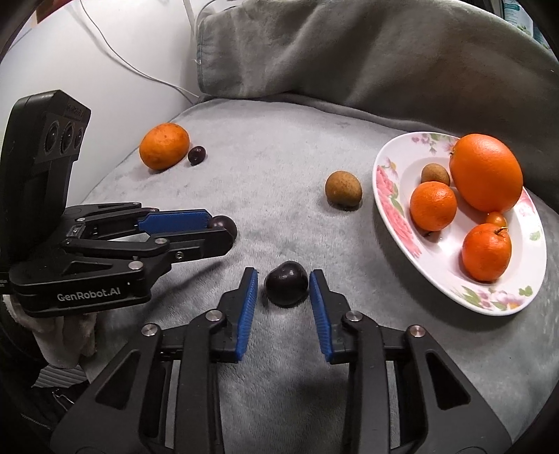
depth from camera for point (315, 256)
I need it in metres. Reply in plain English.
From the lens, point (315, 256) is about 0.144 metres away.

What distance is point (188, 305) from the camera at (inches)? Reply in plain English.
Seen from the camera, point (188, 305) lies at a depth of 5.2 inches.

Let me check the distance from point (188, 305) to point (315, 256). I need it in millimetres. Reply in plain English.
Point (315, 256) lies at a distance from point (188, 305) of about 95 millimetres.

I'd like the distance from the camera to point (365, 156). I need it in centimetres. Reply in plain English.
Measured from the camera, point (365, 156) is 20.0 centimetres away.

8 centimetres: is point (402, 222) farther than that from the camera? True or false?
true

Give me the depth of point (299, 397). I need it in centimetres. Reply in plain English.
The distance between the lens and point (299, 397) is 8.6 centimetres.

